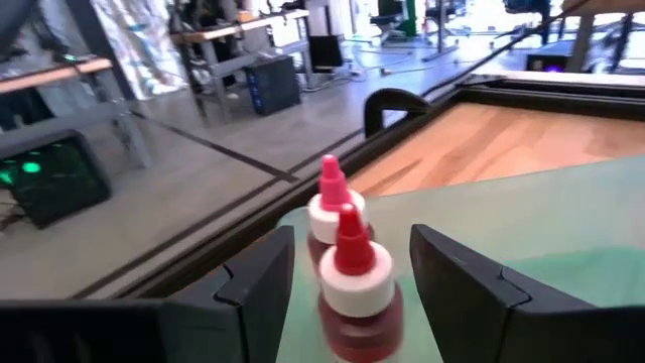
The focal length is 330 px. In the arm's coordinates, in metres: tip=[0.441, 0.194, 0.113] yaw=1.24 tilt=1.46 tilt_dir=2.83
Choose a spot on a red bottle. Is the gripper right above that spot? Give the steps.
Red bottle: pixel (359, 298)
Going straight down, the gripper lands at: (355, 247)
Offset right in the image ≈ 0.000 m
Offset up in the image ≈ -0.005 m
Image right, in the arm's axes = (cos(yaw), sin(yaw)) = (cos(1.24), sin(1.24)) = (0.325, 0.946)
Image up, in the arm's axes = (-sin(yaw), cos(yaw)) = (-0.946, 0.325)
Move = offset right * image right + offset up * image up = 0.000 * (0.325, 0.946) + (-0.005) * (-0.946, 0.325) = (0.005, -0.002) m
New position = tip + move = (0.441, 0.194) + (0.005, -0.002) = (0.446, 0.192) m
Distance to move = sqrt(0.005^2 + (-0.002)^2) = 0.005 m
Lined up (within 0.02 m)? 0.005 < 0.02, so yes
